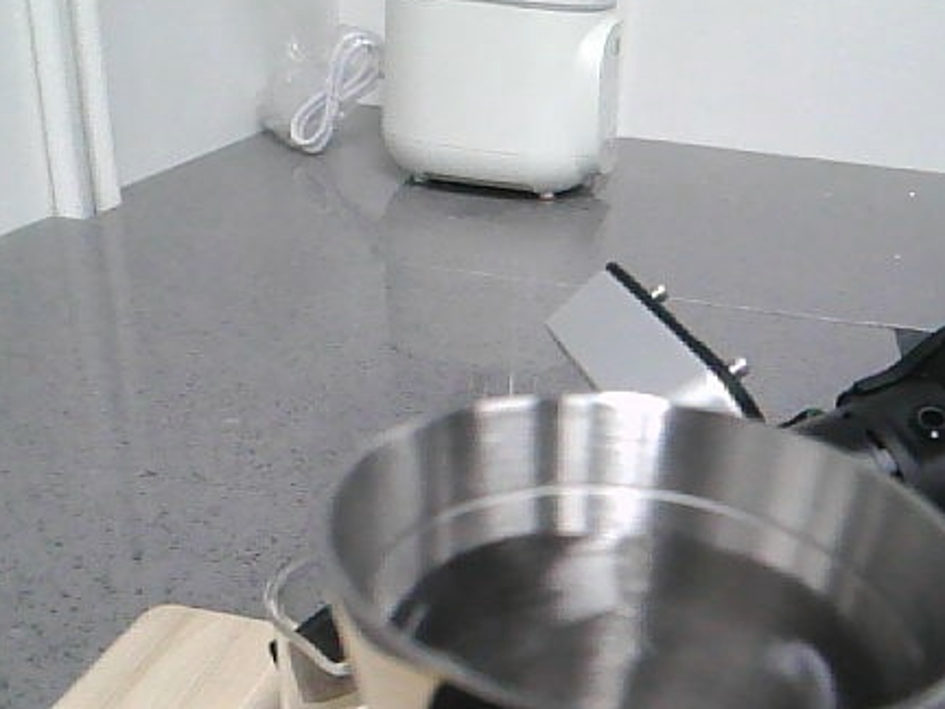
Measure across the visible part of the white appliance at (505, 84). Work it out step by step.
True size ≈ 20.9 cm
Endpoints: (383, 84), (617, 84)
Size in the image = 617 − 383 = 234 px
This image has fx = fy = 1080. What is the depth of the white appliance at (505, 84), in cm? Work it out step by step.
Depth = focal length × true size ÷ size in the image = 1080 × 20.9 ÷ 234 = 96.5 cm
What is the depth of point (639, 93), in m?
1.273
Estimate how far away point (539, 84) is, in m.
0.925
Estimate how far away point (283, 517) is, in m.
0.464
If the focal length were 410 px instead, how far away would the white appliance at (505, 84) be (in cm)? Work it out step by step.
Depth = focal length × true size ÷ size in the image = 410 × 20.9 ÷ 234 = 36.6 cm
